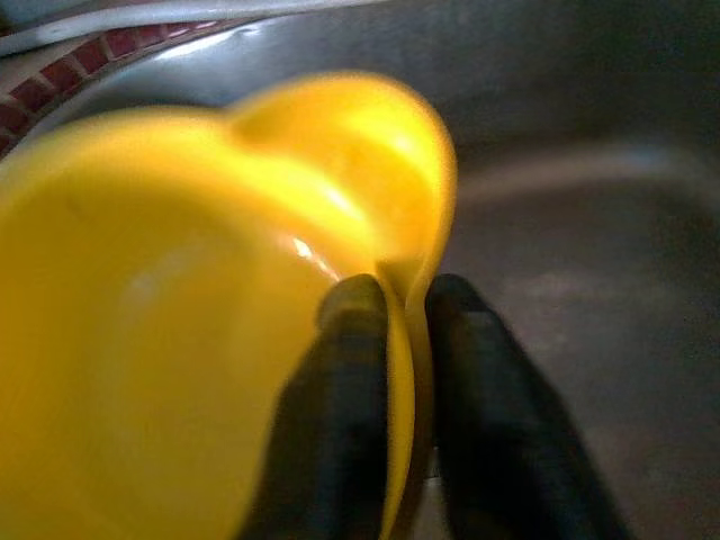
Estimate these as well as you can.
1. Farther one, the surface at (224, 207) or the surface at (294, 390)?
The surface at (224, 207)
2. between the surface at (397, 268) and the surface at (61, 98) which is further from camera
The surface at (61, 98)
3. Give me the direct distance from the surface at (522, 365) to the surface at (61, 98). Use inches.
Roughly 11.1 inches
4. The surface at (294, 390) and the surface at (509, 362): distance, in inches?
Roughly 1.2 inches
